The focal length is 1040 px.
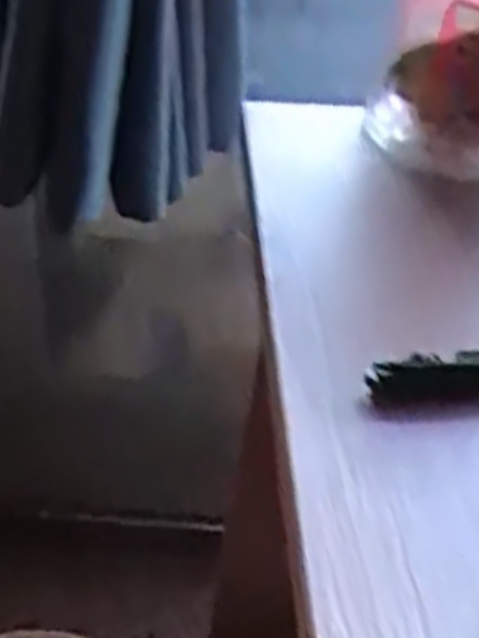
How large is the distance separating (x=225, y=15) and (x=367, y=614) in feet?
1.595

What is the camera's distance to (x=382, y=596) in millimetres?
410

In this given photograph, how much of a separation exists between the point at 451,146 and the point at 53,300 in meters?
0.729

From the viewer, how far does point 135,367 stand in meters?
1.421

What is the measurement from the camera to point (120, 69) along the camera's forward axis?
27.71 inches

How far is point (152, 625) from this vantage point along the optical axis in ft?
3.948

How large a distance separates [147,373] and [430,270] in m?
0.838

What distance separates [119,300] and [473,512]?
91.3 cm

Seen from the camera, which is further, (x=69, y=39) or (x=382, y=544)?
(x=69, y=39)

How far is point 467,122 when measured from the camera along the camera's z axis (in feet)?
1.980

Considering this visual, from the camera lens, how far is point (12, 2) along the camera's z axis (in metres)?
0.654

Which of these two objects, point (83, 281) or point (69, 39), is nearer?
point (69, 39)

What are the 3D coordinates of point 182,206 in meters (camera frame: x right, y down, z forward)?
(-0.065, -0.128, 1.197)

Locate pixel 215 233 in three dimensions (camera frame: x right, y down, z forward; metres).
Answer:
(-0.029, -0.104, 1.279)

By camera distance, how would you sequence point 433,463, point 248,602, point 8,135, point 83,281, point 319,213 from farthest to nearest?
point 83,281 → point 248,602 → point 8,135 → point 319,213 → point 433,463

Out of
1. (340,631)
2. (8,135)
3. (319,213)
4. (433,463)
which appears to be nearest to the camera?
(340,631)

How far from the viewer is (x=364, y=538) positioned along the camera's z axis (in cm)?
42.5

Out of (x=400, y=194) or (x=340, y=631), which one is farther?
(x=400, y=194)

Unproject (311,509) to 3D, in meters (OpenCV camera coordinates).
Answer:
(0.030, 0.079, 0.431)

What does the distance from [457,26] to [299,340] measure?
191mm

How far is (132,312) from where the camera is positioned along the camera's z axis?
4.418 feet

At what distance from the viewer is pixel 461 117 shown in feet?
1.967

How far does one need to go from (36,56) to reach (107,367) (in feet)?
2.615
